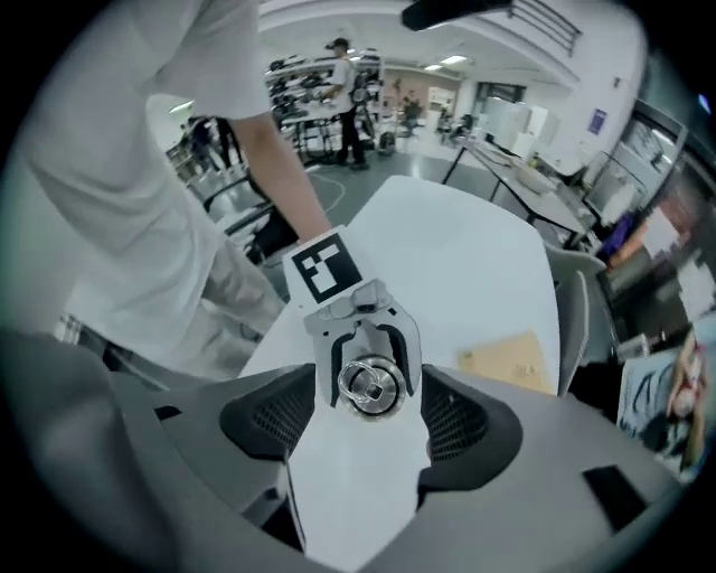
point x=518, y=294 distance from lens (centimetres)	31
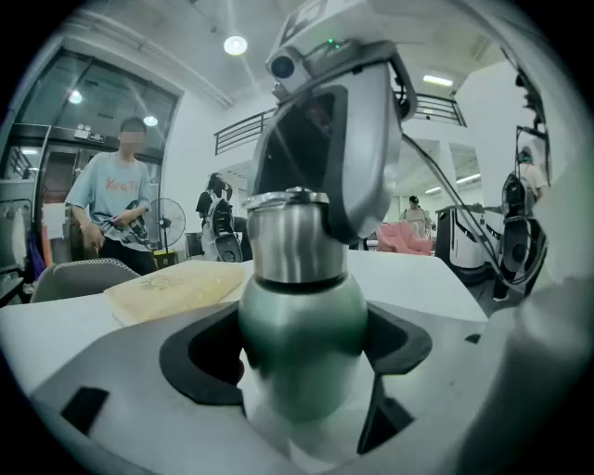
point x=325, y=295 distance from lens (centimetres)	6
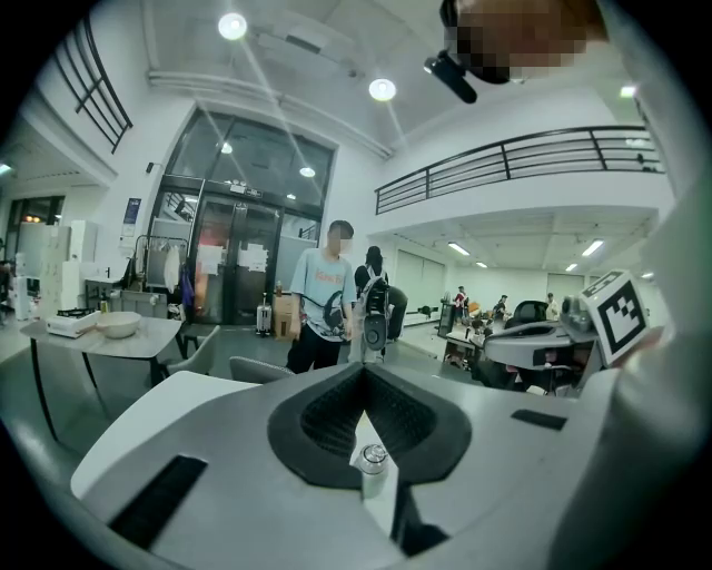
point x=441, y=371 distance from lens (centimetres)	232
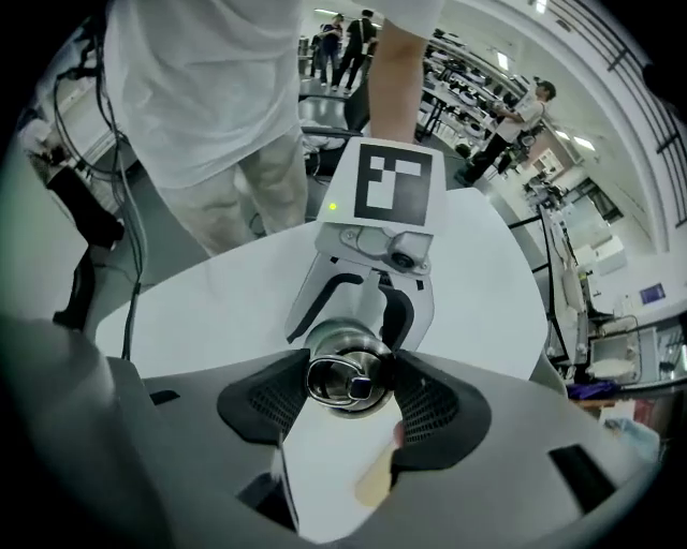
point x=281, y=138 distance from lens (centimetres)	28
